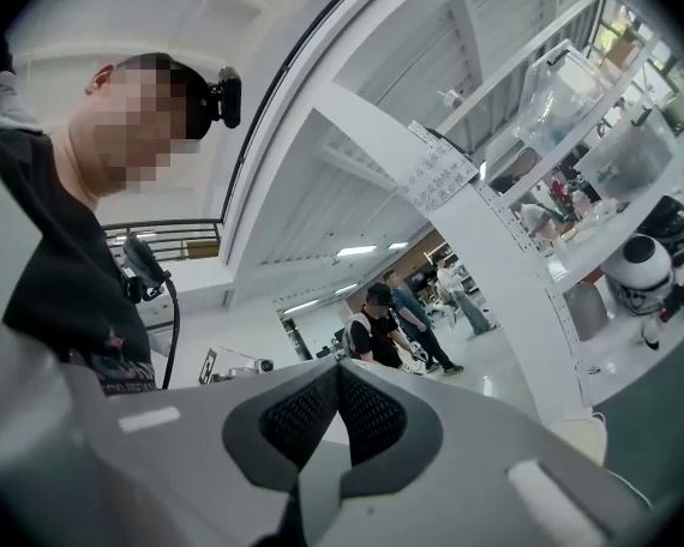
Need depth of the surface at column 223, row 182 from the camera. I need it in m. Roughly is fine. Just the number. 2.5
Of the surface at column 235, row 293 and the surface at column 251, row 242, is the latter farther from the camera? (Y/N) N.
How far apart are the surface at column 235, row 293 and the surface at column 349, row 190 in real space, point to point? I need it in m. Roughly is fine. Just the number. 2.6
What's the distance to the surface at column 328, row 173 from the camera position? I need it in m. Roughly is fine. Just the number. 2.0
